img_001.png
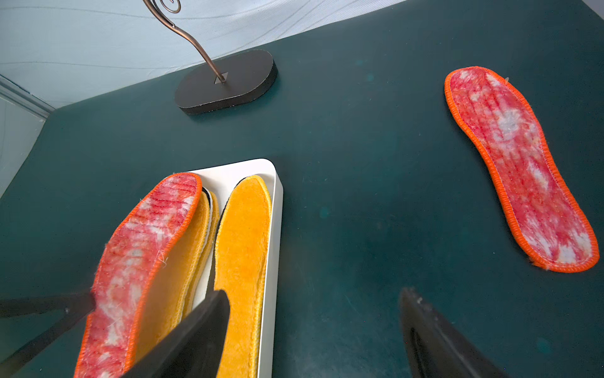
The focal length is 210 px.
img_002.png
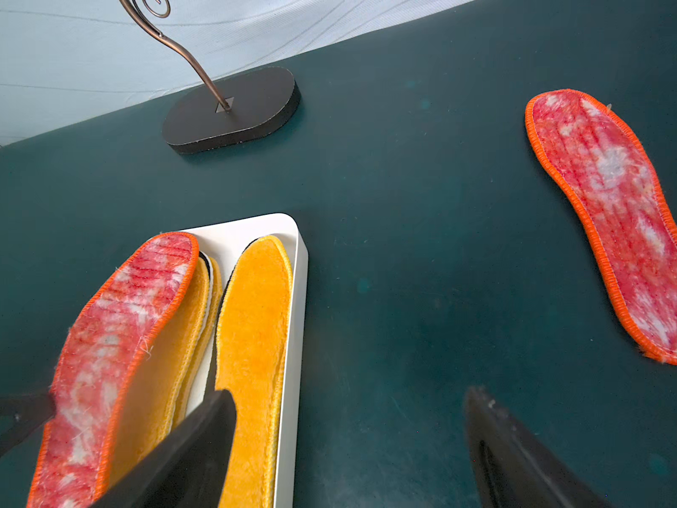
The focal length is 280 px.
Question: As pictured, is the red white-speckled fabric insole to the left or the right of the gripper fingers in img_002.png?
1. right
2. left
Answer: 1

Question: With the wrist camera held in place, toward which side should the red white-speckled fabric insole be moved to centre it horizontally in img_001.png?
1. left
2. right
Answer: 1

